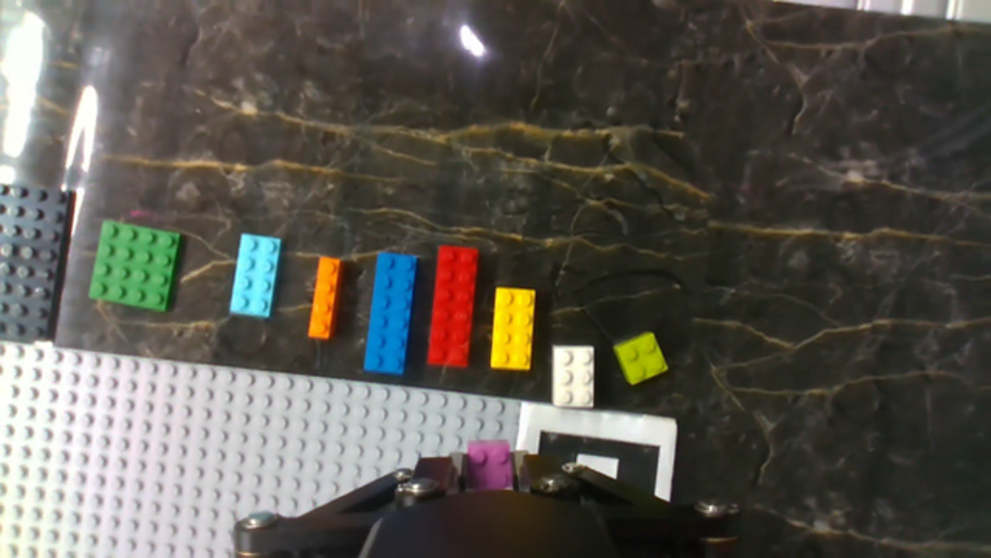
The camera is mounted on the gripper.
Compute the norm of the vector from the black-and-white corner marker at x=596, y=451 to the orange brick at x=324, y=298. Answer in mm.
128 millimetres.
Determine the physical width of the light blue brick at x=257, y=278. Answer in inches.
0.7 inches.
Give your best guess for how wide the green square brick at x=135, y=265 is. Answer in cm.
3.3 centimetres.
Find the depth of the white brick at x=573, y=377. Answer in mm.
286 millimetres.
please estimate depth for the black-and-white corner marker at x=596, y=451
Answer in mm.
289 millimetres.
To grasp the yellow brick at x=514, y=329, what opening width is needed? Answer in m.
0.017 metres.
